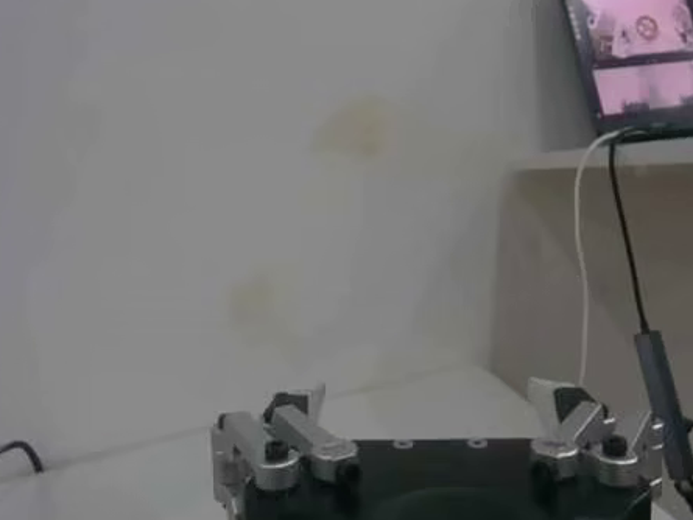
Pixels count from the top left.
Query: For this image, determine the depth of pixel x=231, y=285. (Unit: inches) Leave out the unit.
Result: 25.1
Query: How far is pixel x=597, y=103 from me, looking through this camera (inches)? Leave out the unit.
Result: 24.1
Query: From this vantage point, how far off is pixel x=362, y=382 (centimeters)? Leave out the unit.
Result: 67.4
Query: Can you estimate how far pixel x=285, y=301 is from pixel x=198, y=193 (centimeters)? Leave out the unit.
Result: 16.3
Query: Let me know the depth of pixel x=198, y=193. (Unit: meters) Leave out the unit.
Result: 0.624
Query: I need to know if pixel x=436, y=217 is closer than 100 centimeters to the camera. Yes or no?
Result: Yes.
